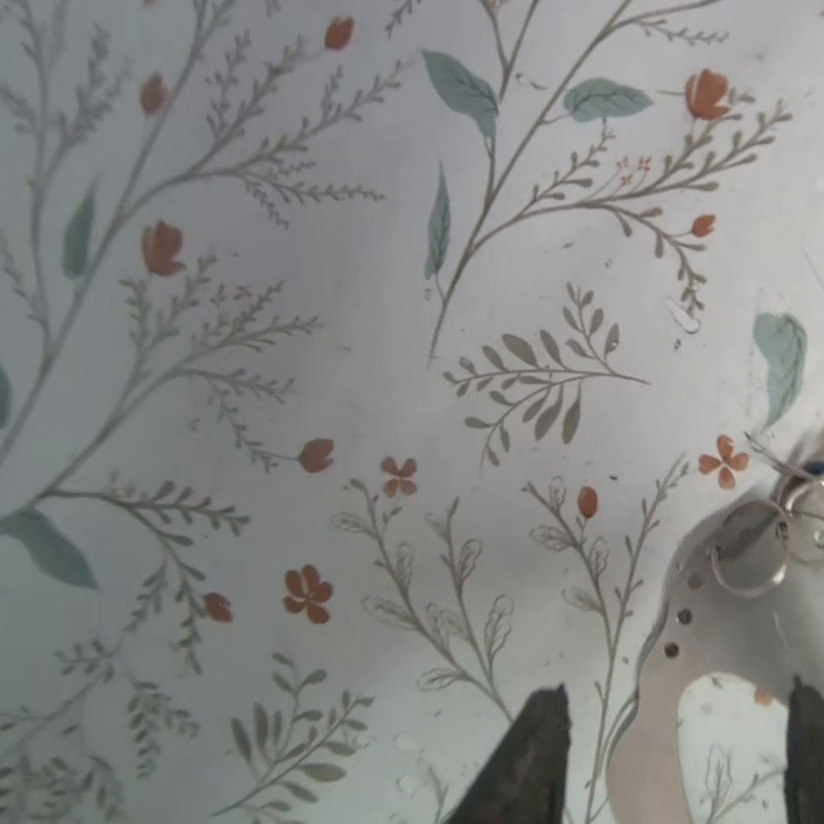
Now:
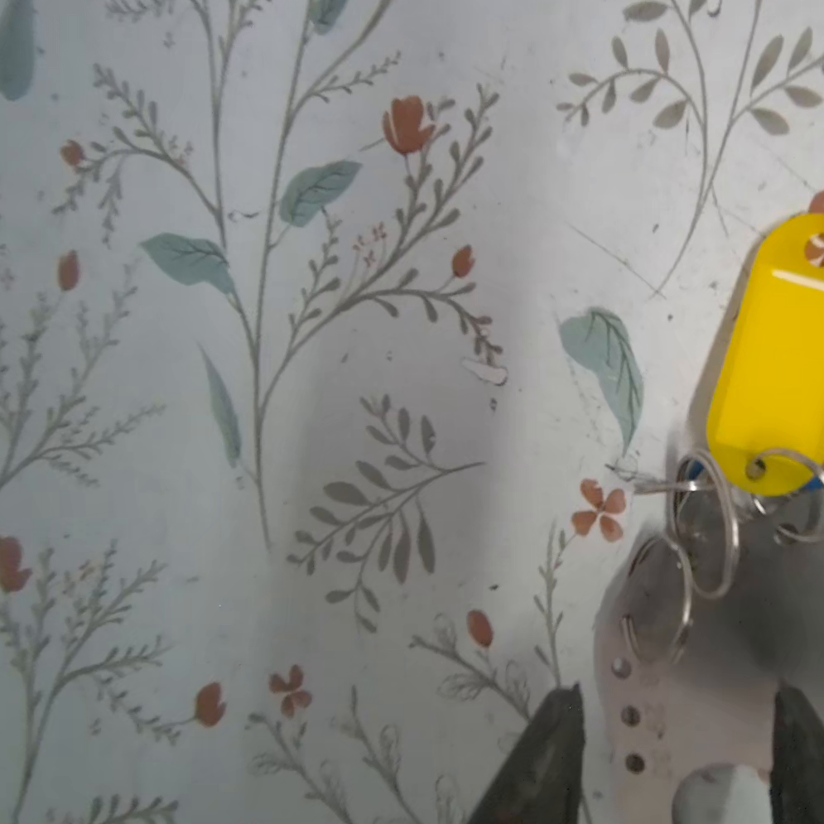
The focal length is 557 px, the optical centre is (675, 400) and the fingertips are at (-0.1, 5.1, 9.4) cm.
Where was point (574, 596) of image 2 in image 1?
[675, 513]
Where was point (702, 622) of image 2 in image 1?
[784, 581]
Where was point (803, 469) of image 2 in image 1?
out of view
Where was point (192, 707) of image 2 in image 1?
[299, 450]
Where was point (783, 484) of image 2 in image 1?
out of view
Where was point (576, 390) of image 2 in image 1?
[748, 367]
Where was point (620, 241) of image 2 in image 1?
out of view
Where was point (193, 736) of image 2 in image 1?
[289, 473]
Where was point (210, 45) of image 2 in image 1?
out of view
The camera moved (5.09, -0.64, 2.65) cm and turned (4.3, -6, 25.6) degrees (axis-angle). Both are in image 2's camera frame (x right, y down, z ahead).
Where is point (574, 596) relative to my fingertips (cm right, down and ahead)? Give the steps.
Same point in image 1: (675, 513)
Lens distortion: small
Corrected for the turn = (675, 513) rotated by (-4.3, 6, -25.6) degrees = (792, 533)
Parallax in x = 792 - 574 = 218 px
Pixels from centre = 792 - 675 = 117 px
Depth = (focal length × move right - pixels from centre × move ahead) / parallax = (557 × 5.09 - 117 × 2.65) / 218 = (2835.13 - 310.05) / 218 = 2525.08 / 218 = 11.6 cm
Right of the camera ≈ -2.1 cm
Down from the camera ≈ 3.8 cm
Offset = (right, down, depth) - fingertips = (-2.1, 3.8, 11.6) - (-0.1, 5.1, 9.4) = (-2.0, -1.3, 2.2) cm
Would closing now pinch that exact spot? no
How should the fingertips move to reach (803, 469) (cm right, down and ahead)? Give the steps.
Same point in image 1: out of view, so can't triangulate
Depth by eye ≈ 10.0 cm
Right of the camera = (x - centre x) × depth / focal length = (803 - 675) × 10.0 / 557 = 2.3 cm
Down from the camera = (y - centre y) × depth / focal length = (469 - 400) × 10.0 / 557 = 1.2 cm
Offset = (right, down, depth) - fingertips = (2.3, 1.2, 10.0) - (-0.1, 5.1, 9.4) = (2.4, -3.9, 0.6) cm
Would closing now pinch that exact spot? no
